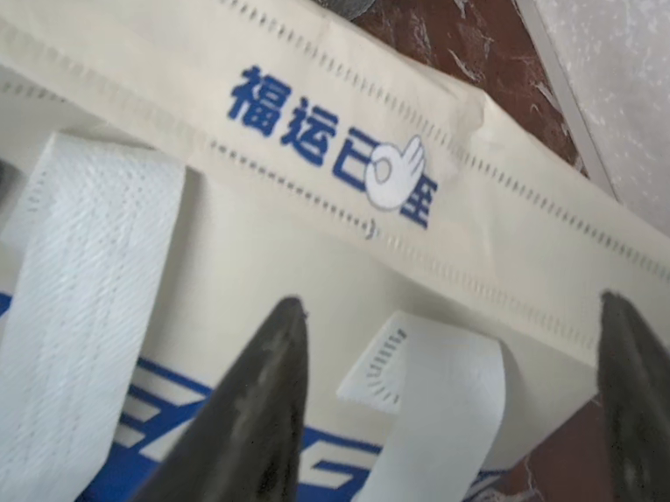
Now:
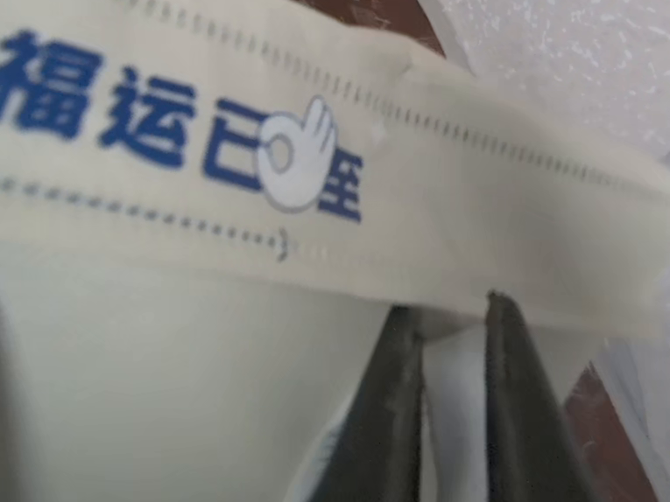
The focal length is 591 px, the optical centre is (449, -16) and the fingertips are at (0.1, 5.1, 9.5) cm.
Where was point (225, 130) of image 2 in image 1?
[351, 148]
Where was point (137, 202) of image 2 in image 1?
[293, 181]
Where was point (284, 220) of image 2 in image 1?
[375, 214]
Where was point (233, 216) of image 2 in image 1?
[344, 203]
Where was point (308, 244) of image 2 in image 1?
[387, 234]
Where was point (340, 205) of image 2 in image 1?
[415, 213]
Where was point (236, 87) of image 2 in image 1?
[364, 121]
